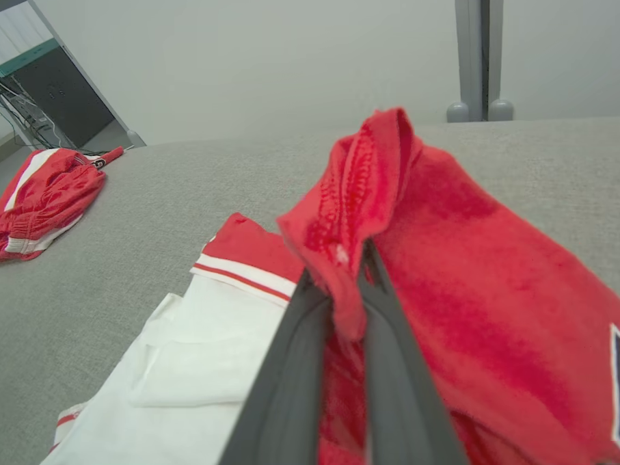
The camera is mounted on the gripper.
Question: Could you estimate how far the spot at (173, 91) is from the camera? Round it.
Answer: ~86 cm

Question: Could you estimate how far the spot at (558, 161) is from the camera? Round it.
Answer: ~23 cm

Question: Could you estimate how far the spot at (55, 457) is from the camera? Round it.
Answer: ~19 cm

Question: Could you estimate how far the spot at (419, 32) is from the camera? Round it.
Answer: ~50 cm

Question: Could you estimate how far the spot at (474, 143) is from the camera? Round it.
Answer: ~28 cm

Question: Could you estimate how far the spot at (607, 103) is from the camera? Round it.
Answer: ~44 cm

